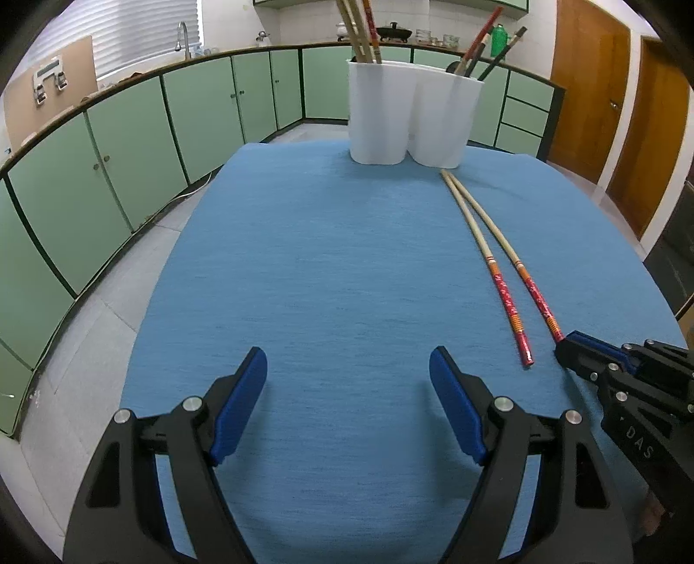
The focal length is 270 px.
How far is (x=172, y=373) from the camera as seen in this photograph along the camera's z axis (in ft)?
0.41

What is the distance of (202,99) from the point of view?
1.03 meters

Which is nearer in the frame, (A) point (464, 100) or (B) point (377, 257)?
(B) point (377, 257)

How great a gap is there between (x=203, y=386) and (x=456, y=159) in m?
0.34

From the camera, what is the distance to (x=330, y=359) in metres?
0.14

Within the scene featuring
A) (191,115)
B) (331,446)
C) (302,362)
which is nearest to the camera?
(331,446)

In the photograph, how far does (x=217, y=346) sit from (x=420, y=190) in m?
0.23

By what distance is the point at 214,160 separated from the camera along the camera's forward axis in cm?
132.2

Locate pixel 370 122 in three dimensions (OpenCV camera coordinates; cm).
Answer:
(2.3, -17.1, 24.4)

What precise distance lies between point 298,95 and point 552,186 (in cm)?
230.8

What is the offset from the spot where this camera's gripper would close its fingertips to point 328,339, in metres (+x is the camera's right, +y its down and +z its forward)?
(-0.011, -0.005, 0.012)

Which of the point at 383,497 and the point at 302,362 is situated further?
the point at 302,362

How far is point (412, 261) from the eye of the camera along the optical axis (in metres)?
0.18

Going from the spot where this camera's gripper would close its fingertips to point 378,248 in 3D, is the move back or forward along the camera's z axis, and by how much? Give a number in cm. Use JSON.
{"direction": "forward", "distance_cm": 6.0}

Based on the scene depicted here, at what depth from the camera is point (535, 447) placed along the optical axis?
2.25 inches

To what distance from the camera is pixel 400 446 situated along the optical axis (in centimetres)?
10.4

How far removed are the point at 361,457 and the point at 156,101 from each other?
1.50 m

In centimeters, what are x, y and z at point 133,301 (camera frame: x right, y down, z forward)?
(-83.4, 6.9, 78.3)

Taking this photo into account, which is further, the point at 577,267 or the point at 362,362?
the point at 577,267

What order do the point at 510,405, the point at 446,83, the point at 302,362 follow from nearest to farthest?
the point at 510,405 < the point at 302,362 < the point at 446,83

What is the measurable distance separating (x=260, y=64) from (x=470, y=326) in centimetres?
202.5

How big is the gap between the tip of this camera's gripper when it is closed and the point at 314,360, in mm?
19

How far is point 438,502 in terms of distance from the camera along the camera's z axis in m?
0.08

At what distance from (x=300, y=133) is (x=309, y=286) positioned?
2123mm

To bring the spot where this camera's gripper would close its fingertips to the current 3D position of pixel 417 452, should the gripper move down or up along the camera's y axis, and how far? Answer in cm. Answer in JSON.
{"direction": "down", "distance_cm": 4.2}

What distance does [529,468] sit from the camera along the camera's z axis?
0.09m

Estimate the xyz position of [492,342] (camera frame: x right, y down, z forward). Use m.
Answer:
(0.085, 0.035, 0.137)
